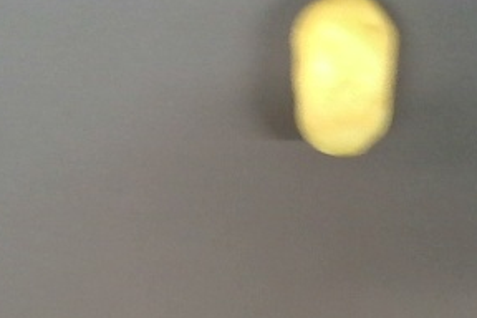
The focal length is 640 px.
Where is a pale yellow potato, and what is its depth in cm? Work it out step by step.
Pixel: (345, 38)
Opposite edges: (292, 73), (395, 73)
Size in pixels = 395 - 292 = 103 px
Real size: about 5.5 cm
Distance from the camera = focal length * real size / size in pixels = 640 * 5.5 / 103 = 34.2 cm
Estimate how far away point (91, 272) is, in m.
0.469
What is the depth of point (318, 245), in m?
0.454
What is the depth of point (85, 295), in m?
0.479
